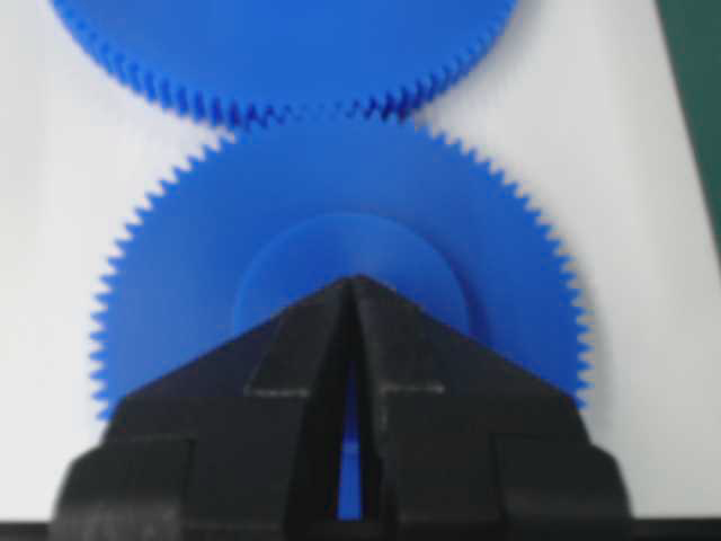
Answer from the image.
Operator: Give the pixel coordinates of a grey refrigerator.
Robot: Not in frame
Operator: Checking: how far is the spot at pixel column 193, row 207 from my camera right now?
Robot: 181 millimetres
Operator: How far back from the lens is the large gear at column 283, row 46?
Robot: 197 millimetres
